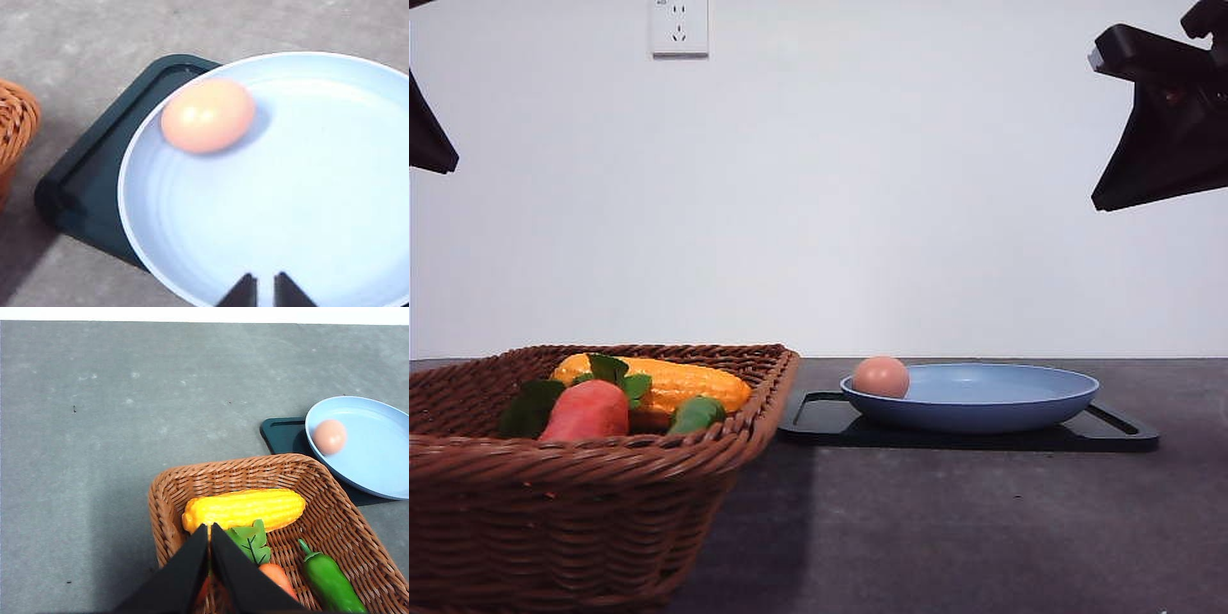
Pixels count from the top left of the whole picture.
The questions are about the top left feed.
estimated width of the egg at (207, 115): 2.3 in.
